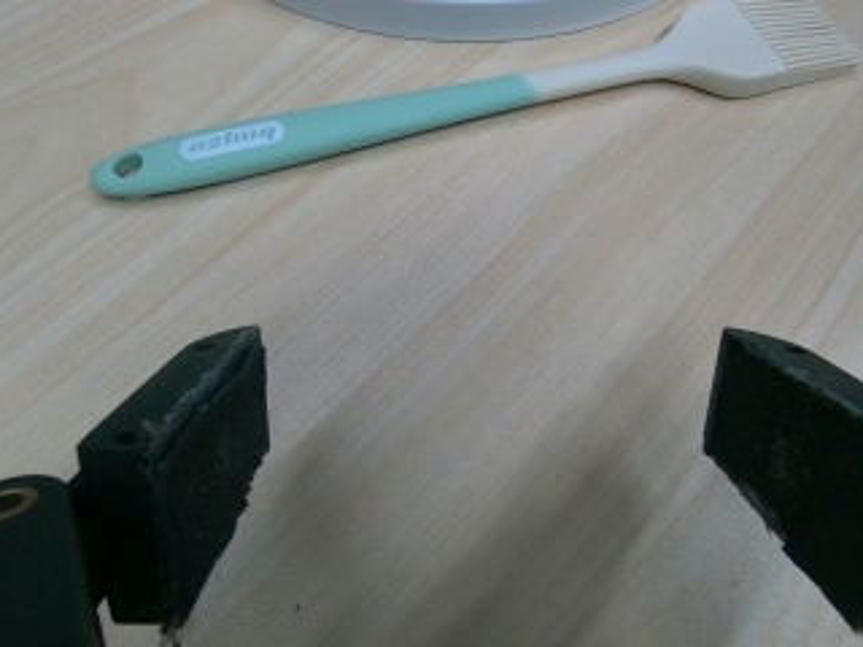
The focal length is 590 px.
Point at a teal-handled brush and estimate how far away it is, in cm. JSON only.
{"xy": [745, 47], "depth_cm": 15.5}
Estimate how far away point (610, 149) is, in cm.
14.9
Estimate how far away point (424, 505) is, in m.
0.11
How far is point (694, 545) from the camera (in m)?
0.11
